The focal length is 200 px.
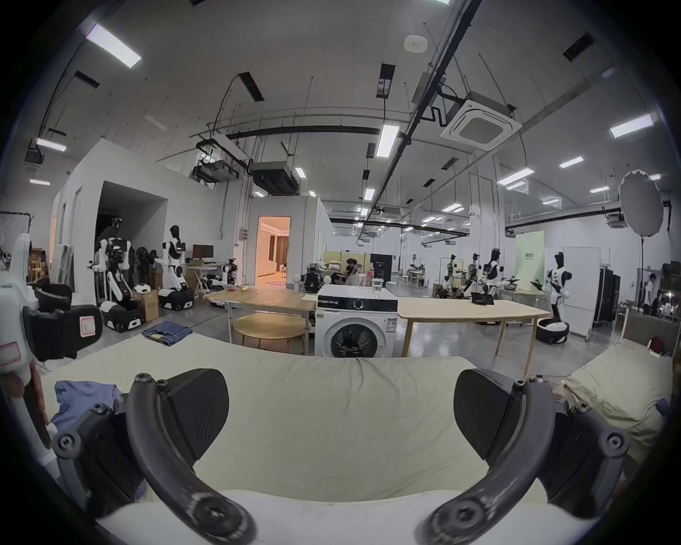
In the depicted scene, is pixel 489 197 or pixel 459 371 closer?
pixel 459 371

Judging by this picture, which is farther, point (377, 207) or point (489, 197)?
point (377, 207)

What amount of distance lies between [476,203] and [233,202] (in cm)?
796.5

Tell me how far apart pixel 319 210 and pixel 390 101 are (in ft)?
13.937

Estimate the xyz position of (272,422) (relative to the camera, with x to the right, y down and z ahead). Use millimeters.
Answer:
(-215, 478, 505)

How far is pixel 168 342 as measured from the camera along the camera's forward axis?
794 millimetres

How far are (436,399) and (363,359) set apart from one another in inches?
18.24

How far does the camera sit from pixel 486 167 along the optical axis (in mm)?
5127

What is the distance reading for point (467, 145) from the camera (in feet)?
16.160

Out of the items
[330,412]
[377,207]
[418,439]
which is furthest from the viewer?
[377,207]

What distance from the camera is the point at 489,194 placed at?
17.165 feet

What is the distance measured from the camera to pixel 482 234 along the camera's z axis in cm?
536.3

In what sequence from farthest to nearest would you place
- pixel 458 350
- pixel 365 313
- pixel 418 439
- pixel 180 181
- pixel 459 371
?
pixel 180 181
pixel 458 350
pixel 365 313
pixel 459 371
pixel 418 439

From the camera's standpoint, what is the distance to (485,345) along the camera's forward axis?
2.454 meters

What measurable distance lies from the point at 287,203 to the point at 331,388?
646.4cm

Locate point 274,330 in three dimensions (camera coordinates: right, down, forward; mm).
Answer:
(-592, 524, 1708)

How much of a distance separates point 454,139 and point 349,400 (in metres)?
3.842

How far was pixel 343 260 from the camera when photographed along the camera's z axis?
7774 millimetres

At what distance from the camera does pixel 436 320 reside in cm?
134.2

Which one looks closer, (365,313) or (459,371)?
(459,371)

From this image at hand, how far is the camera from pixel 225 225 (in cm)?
557.8

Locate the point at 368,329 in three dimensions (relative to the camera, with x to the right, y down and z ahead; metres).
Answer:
(0.208, 0.425, 1.462)

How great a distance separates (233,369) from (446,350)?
2665 millimetres
